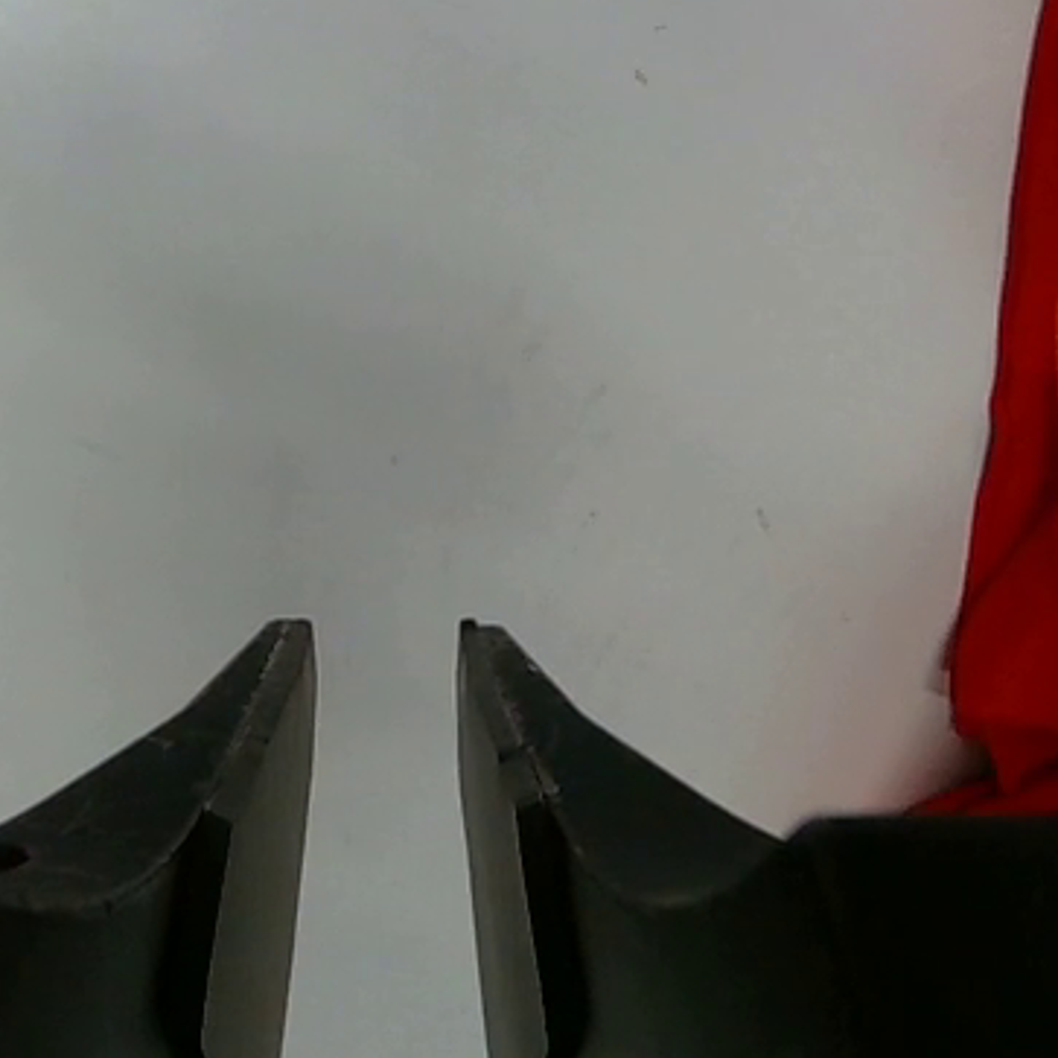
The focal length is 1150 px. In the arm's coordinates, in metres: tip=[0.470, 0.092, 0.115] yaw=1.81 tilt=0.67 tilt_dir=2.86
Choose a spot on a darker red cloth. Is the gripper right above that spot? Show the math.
Darker red cloth: at (1041, 695)
Going straight down, the gripper lands at: (202, 450)
Offset right in the image ≈ 0.223 m
Offset up in the image ≈ -0.085 m
Image right, in the arm's axes = (cos(yaw), sin(yaw)) = (cos(1.81), sin(1.81)) = (-0.237, 0.972)
Image up, in the arm's axes = (-sin(yaw), cos(yaw)) = (-0.972, -0.237)
Move = offset right × image right + offset up × image up = 0.223 × (-0.237, 0.972) + (-0.085) × (-0.972, -0.237) = (0.030, 0.237) m
New position = tip + move = (0.470, 0.092) + (0.030, 0.237) = (0.500, 0.329) m
Length of the move = √(0.030² + 0.237²) = 0.239 m
Lined up (within 0.02 m)? 0.239 ≥ 0.02, so no
